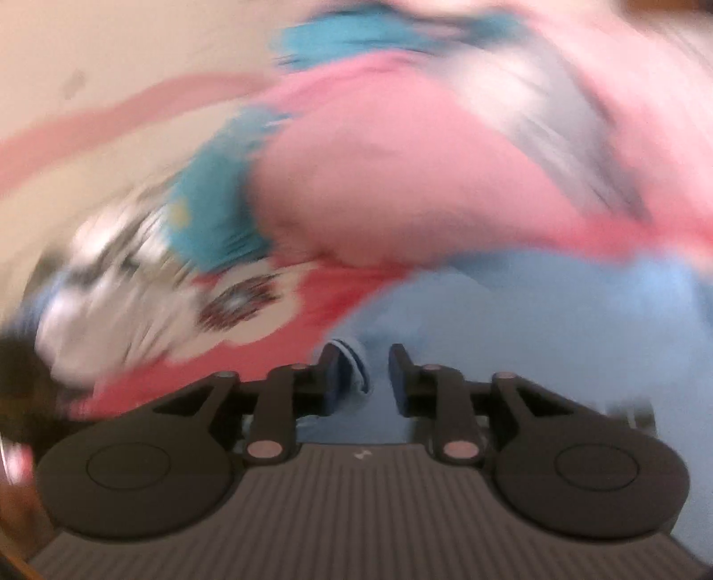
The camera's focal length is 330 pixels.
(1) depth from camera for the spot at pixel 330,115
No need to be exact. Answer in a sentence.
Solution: From the viewpoint of this photo, the spot at pixel 330,115 is 350 mm away.
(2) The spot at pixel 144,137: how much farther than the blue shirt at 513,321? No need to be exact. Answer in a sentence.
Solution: From the camera, the spot at pixel 144,137 is more distant than the blue shirt at 513,321 by 640 mm.
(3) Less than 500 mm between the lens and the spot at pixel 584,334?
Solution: yes
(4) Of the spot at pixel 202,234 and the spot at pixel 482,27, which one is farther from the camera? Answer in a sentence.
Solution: Out of the spot at pixel 482,27 and the spot at pixel 202,234, the one further from the camera is the spot at pixel 202,234.
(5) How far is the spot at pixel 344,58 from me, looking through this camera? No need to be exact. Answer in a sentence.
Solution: The z-distance from the camera to the spot at pixel 344,58 is 389 mm.
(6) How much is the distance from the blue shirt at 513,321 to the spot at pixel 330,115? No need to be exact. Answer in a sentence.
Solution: The estimated distance from the spot at pixel 330,115 to the blue shirt at 513,321 is 290 mm.
